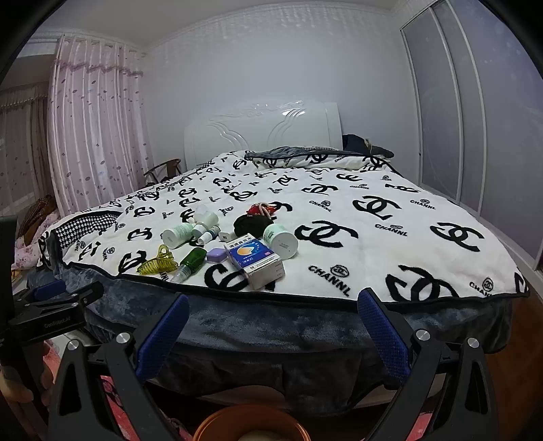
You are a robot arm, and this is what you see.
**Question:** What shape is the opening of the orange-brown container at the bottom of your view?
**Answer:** Its opening is round.

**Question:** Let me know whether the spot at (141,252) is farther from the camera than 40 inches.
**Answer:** No.

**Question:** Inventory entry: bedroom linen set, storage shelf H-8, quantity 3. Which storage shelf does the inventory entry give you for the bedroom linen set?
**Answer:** The entry gives storage shelf H-8.

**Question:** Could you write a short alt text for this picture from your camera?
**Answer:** Blue-padded gripper fingers in front of a bed with small items scattered on its patterned cover.

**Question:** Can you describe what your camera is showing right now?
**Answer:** I see a bedroom with a large bed under a black and white patterned cover, a small group of assorted items lying on it, curtains on the left, a wardrobe on the right, and my gripper's blue-padded fingers in front.

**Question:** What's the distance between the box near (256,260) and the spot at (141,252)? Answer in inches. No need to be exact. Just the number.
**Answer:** 13

